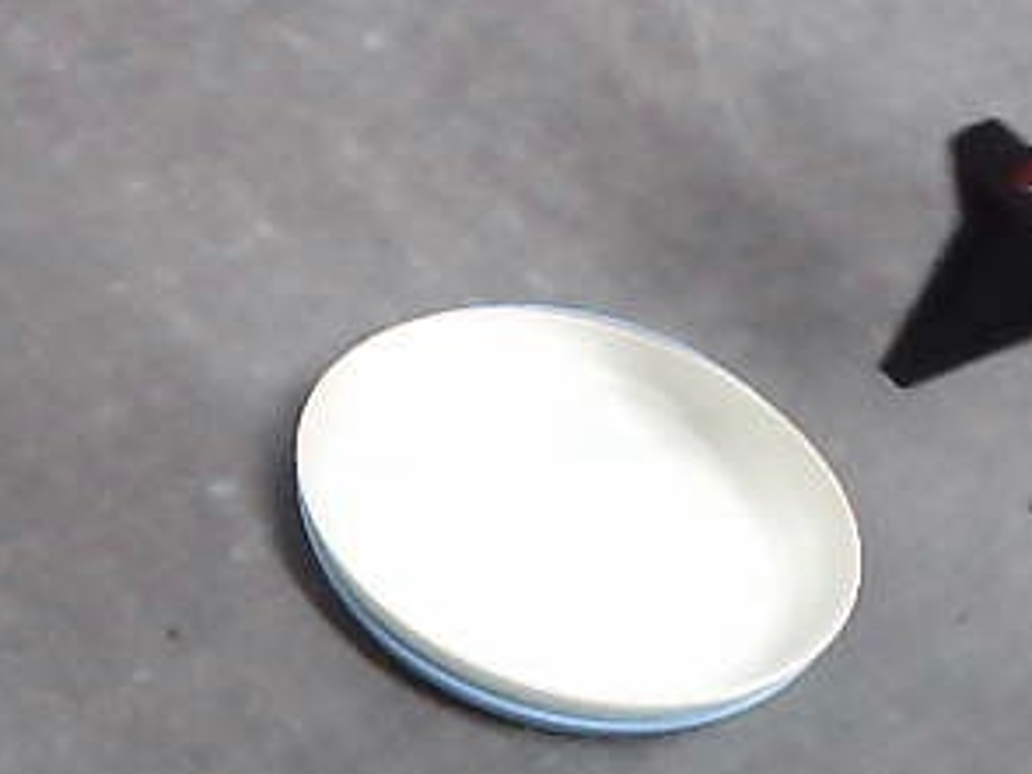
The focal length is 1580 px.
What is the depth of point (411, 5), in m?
0.795
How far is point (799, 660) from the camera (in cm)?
53.4
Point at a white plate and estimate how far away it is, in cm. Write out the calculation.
Location: (554, 506)
Edges: (306, 518), (851, 518)
Size in the image = 851 − 306 = 545 px
Real size ≈ 20.1 cm
Depth = focal length × real size ÷ size in the image = 1580 × 20.1 ÷ 545 = 58.3 cm
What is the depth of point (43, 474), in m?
0.571
